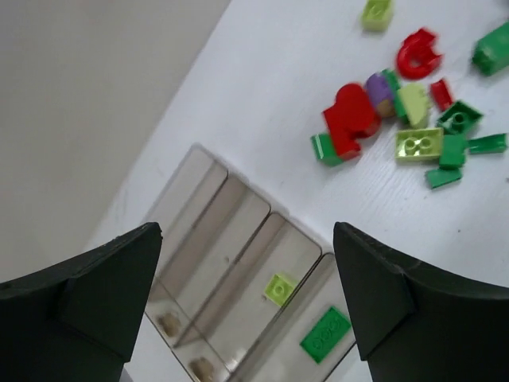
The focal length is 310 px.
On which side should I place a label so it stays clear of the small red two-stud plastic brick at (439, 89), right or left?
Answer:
left
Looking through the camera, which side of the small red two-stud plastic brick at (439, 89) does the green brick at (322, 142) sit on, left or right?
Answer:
left
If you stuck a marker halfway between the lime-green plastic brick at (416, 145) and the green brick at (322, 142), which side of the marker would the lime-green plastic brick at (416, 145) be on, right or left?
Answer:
right
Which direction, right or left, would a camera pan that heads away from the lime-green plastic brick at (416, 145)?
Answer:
left
